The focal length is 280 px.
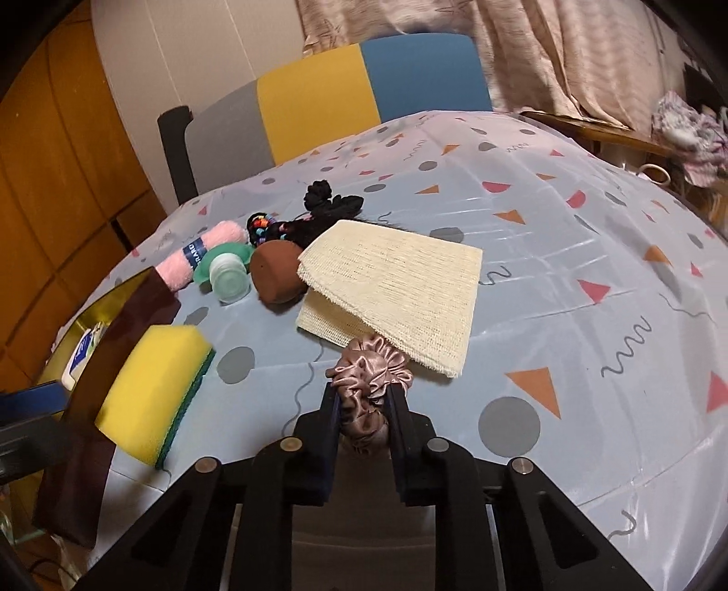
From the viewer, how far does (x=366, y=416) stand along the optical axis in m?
0.109

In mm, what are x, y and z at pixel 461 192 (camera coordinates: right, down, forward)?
(115, -145, 287)

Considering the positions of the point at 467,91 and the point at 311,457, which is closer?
the point at 311,457

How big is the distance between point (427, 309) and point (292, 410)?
0.091m

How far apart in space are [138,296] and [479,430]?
28.4cm

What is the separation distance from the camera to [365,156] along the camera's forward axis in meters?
0.524

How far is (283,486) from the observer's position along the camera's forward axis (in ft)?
0.201

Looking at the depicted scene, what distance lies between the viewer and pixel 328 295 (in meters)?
0.151

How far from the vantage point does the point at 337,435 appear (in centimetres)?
9.1

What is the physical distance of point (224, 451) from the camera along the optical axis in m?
0.131

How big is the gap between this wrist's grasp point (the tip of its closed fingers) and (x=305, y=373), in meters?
0.047

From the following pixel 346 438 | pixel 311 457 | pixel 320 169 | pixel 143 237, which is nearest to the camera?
pixel 311 457

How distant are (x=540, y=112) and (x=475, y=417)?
3.562ft

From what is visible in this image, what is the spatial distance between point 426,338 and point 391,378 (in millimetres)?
27

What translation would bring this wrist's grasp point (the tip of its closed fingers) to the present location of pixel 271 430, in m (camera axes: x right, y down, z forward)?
(-0.050, 0.025, 0.008)

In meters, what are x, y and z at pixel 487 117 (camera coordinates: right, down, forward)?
(0.262, -0.417, 0.432)

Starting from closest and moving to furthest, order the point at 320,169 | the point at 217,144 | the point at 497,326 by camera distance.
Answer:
the point at 497,326 → the point at 320,169 → the point at 217,144

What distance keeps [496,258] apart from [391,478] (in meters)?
0.171

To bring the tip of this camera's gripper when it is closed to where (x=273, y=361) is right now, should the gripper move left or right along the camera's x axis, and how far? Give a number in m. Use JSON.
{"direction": "left", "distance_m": 0.058}

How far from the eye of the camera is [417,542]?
3.29 inches

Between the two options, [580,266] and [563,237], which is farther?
[563,237]

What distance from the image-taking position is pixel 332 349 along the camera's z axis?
0.170 metres

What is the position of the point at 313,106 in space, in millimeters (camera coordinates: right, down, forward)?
(-157, -682, 705)

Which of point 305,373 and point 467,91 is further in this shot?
point 467,91

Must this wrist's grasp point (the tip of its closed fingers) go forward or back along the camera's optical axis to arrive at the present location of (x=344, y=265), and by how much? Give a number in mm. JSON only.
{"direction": "forward", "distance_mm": 30}

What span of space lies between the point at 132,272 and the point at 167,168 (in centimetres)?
108.1

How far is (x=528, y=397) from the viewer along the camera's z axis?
117mm
